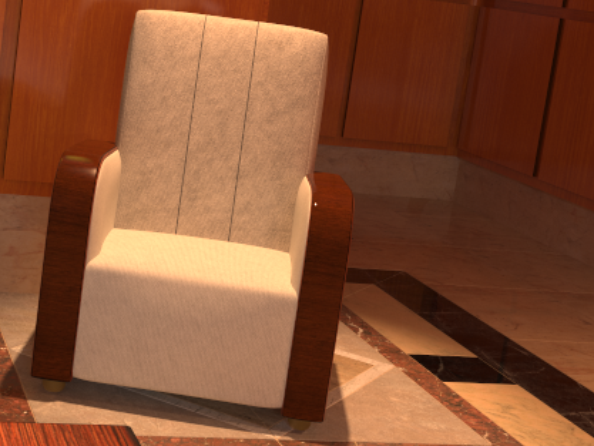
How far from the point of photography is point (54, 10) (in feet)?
12.3

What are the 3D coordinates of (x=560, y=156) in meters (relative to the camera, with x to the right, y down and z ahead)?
(1.19, -0.31, 5.93)

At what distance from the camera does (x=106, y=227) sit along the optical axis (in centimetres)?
329

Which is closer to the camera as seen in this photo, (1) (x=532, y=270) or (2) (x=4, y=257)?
(2) (x=4, y=257)

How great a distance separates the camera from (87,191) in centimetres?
305

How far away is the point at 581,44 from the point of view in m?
5.82

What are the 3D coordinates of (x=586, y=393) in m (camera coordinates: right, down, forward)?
(0.84, 0.50, 3.90)

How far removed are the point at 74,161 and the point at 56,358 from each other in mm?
490

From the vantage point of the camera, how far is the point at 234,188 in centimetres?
345

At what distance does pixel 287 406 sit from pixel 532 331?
62.4 inches

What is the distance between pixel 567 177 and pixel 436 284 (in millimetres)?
1209

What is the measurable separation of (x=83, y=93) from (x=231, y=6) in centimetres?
54

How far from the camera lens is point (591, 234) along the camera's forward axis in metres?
5.77

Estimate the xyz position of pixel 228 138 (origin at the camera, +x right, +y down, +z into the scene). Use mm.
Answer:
(-186, -229, 3434)

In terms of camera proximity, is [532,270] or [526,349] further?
[532,270]

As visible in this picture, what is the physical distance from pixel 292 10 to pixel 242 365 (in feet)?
11.5

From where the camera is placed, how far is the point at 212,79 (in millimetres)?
3425

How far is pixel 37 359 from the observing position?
311cm

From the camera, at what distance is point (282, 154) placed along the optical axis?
3456 mm

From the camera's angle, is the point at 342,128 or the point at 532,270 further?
the point at 342,128

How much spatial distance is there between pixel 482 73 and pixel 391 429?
362 centimetres

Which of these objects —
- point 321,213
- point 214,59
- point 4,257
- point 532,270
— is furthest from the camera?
point 532,270

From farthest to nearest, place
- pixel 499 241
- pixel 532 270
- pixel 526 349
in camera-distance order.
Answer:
pixel 499 241 → pixel 532 270 → pixel 526 349
